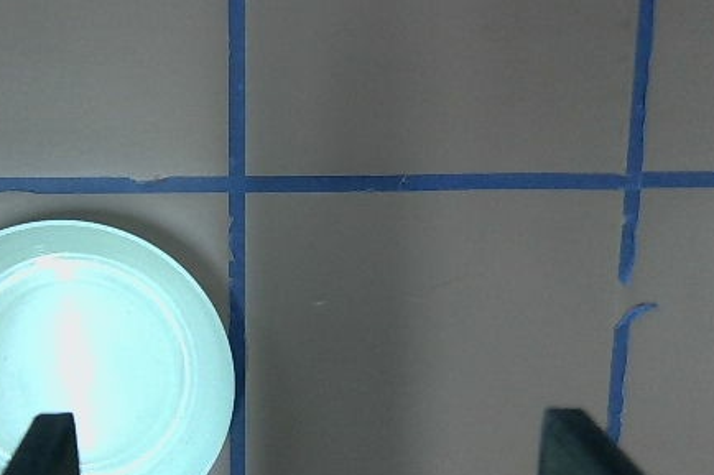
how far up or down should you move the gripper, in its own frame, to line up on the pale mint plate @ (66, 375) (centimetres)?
Down by 10.3 centimetres.
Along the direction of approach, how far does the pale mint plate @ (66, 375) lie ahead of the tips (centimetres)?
Around 29.3 centimetres.
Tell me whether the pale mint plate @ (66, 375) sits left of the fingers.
Yep.
